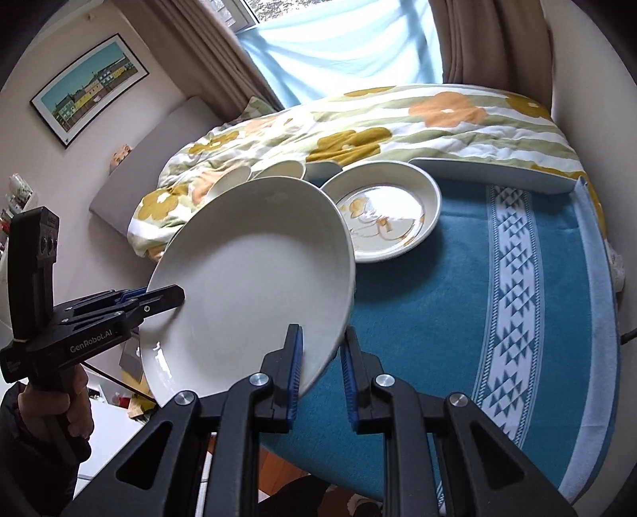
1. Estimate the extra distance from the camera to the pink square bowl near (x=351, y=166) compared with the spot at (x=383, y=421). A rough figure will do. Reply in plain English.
I can't spot any pink square bowl.
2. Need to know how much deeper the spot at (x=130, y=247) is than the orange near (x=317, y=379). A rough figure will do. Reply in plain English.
This photo doesn't show any orange.
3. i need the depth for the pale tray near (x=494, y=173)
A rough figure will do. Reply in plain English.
Around 23 cm.
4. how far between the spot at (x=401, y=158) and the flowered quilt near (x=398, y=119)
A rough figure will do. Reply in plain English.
Looks like 26 cm.
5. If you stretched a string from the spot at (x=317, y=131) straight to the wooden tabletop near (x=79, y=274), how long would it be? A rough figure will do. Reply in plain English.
I don't see a wooden tabletop.
